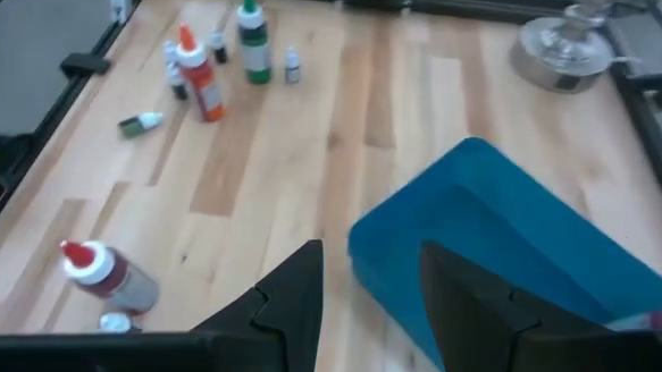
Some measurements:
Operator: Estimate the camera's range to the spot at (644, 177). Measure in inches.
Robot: 17.3 in
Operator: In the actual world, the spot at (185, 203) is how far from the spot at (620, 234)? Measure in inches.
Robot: 18.6 in
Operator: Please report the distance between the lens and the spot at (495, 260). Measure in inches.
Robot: 14.6 in
